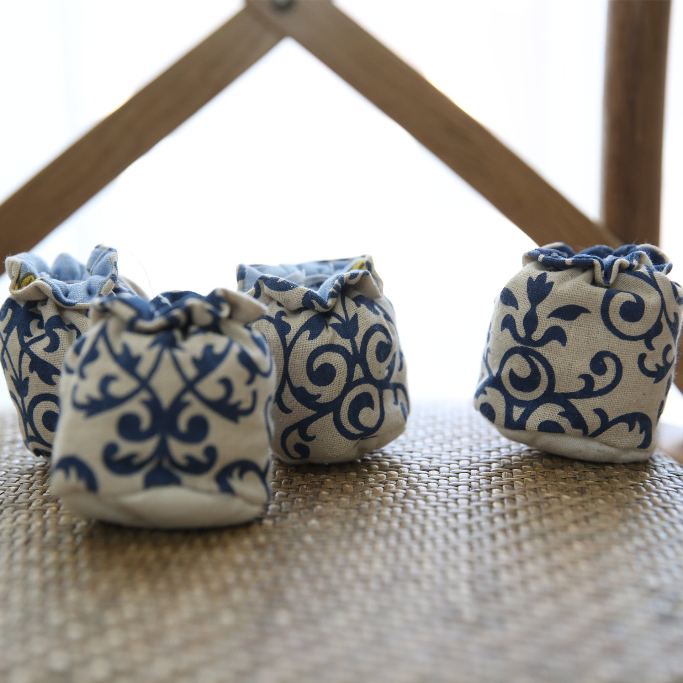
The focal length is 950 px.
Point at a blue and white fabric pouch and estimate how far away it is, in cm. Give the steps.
Position in the image: (167, 412)
Endpoints: (130, 523), (212, 291)
Span in pixels = sqrt((212 - 130)^2 + (523 - 291)^2) = 246 px
Actual span ≈ 6.5 cm
Depth = focal length * actual span / span in pixels = 950 * 6.5 / 246 = 25.1 cm
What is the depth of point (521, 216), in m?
0.354
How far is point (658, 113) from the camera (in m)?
0.349
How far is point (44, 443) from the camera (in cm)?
30.2
